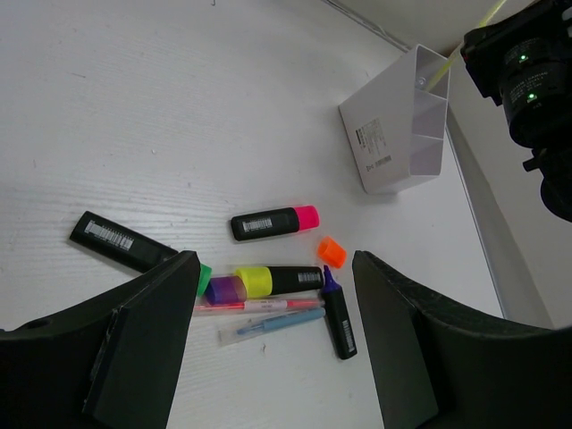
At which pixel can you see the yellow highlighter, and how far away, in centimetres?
x=279, y=281, 33.0 cm
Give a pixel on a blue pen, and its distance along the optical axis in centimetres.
x=273, y=322, 32.0 cm
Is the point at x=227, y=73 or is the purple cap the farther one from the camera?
point at x=227, y=73
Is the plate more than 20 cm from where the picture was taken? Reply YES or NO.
not in the image
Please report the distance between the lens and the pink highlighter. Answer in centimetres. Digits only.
34.8
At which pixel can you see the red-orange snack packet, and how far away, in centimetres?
not found
